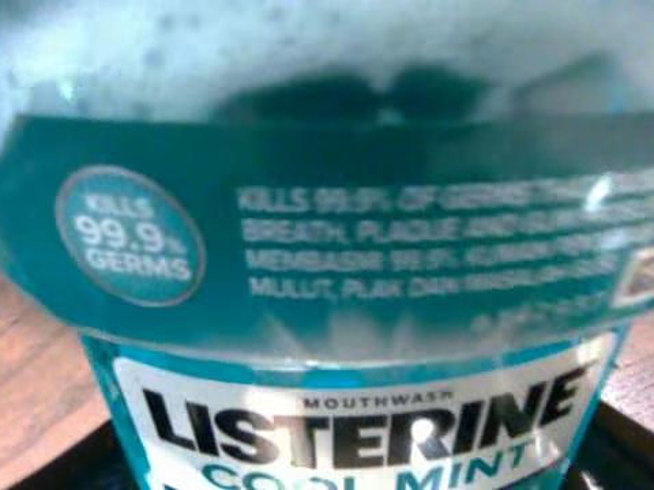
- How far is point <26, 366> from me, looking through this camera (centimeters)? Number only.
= 8.9
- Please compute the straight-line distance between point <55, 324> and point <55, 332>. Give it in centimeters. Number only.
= 0.2
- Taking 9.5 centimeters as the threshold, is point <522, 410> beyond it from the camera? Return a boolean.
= false
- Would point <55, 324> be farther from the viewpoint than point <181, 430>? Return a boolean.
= true
